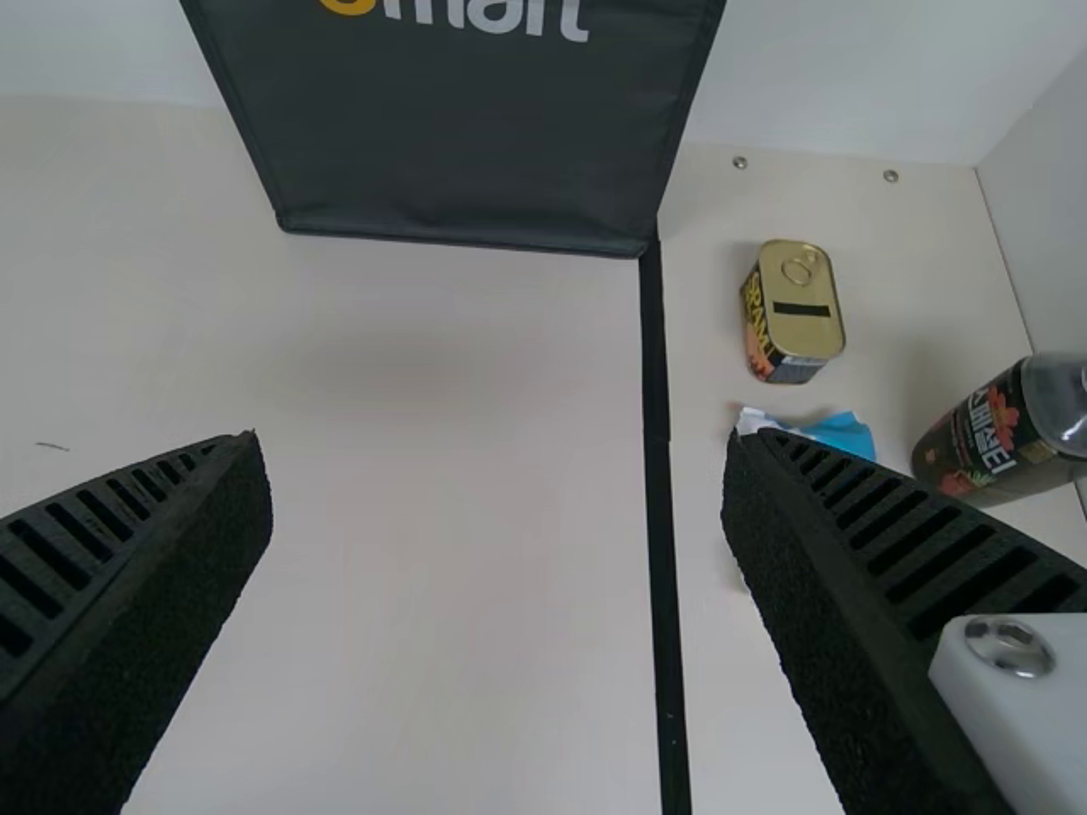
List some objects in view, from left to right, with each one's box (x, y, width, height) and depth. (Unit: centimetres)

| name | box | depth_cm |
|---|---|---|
| black fabric bin | [182, 0, 542, 256] | 42.7 |
| blue and white packet | [735, 408, 141, 54] | 45.1 |
| spam can | [741, 239, 105, 145] | 46.6 |

